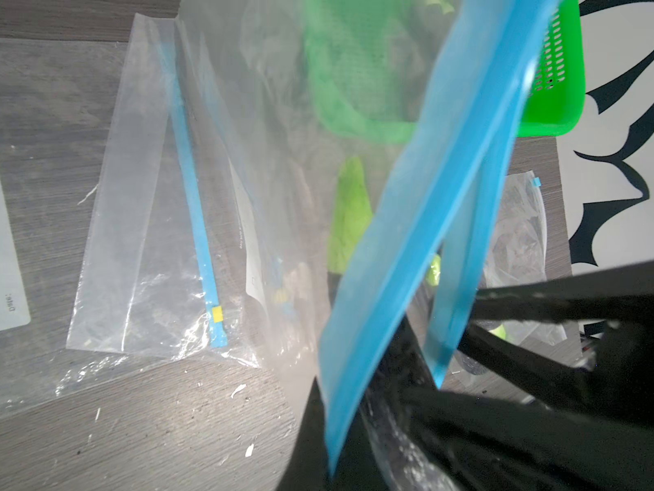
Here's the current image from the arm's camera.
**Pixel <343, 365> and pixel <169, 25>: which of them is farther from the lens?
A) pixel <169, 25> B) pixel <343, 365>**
A)

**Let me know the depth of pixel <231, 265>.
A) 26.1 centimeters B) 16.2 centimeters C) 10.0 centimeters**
A)

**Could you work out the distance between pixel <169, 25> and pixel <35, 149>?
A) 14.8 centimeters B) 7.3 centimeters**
A)

